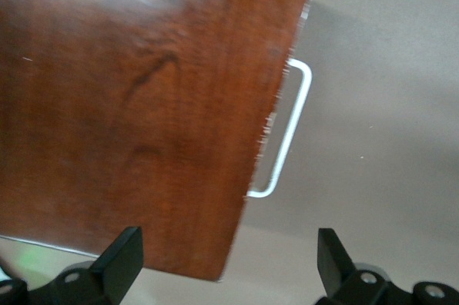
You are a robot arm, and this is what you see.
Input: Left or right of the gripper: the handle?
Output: right
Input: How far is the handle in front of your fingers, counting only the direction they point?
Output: approximately 356 mm
